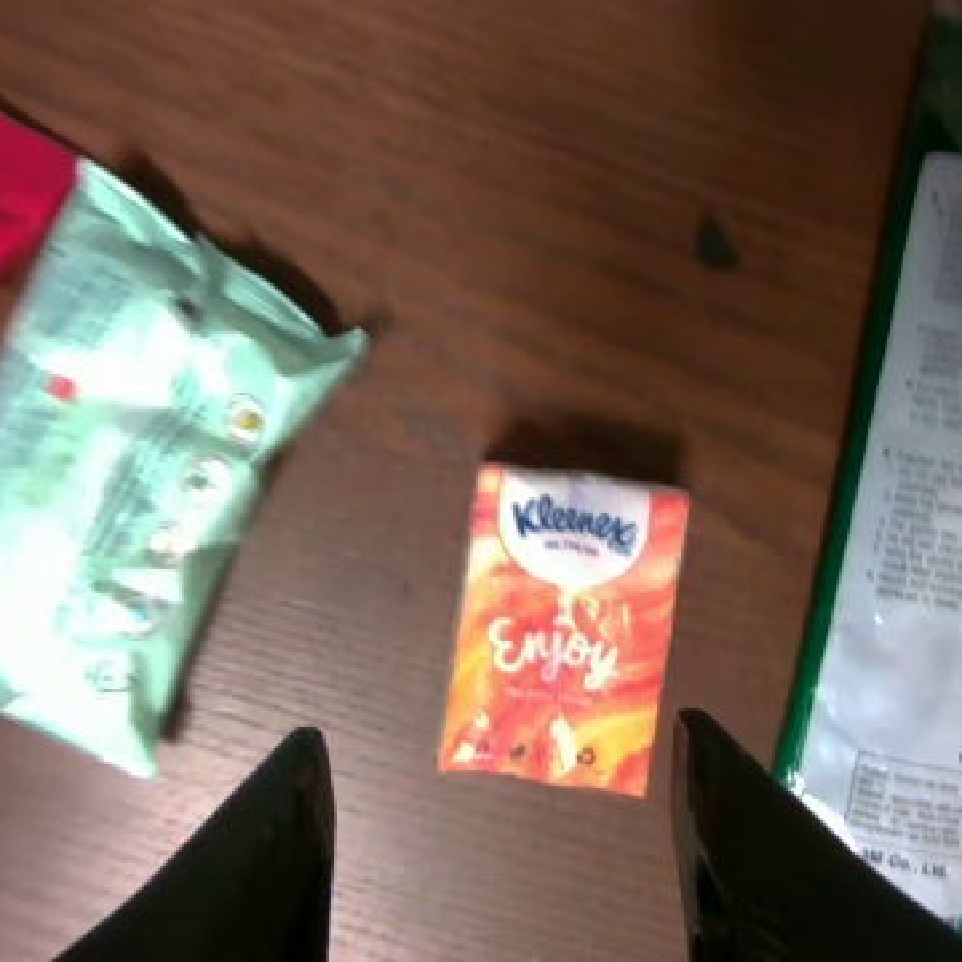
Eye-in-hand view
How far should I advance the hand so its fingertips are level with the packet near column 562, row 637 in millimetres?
Around 97 millimetres
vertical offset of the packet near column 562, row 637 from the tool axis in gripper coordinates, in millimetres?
Down by 47 millimetres
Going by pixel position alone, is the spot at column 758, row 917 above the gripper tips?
No
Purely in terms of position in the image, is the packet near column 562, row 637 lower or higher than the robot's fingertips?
Higher
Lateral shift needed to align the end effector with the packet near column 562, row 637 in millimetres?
Right by 18 millimetres
